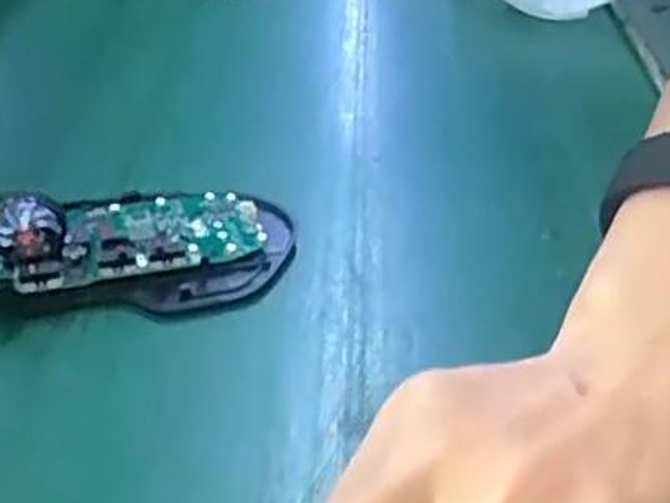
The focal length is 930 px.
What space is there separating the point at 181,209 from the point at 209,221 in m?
0.014

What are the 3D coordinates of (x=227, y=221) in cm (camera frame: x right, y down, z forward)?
(-4.2, -1.2, 38.0)

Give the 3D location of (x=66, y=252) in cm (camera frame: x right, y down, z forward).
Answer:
(-9.2, 0.0, 34.3)

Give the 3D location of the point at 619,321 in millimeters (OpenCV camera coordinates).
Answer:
(70, 17, 221)

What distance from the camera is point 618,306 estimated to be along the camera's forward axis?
0.739 ft

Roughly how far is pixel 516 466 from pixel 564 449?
0.47 inches

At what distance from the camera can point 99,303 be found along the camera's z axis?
0.343 metres

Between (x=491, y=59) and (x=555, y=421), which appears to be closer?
(x=555, y=421)

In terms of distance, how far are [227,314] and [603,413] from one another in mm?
181

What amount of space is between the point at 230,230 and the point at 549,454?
0.734 feet

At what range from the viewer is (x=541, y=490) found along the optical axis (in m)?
0.162

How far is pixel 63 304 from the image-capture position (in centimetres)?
34.2

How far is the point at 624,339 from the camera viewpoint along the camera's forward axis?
0.217m

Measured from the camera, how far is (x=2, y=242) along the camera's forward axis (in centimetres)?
34.7

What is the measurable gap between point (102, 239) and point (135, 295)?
0.027 metres

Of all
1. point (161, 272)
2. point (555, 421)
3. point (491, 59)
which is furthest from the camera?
point (491, 59)

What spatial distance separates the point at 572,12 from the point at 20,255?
1.351 ft

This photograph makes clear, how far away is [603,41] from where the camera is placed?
0.604 meters

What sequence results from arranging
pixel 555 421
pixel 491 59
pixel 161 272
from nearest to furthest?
pixel 555 421
pixel 161 272
pixel 491 59

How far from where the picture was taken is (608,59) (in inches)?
22.91

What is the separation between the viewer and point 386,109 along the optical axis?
0.488 m

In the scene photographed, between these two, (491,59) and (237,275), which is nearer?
(237,275)

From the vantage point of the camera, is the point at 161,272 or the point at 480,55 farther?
the point at 480,55
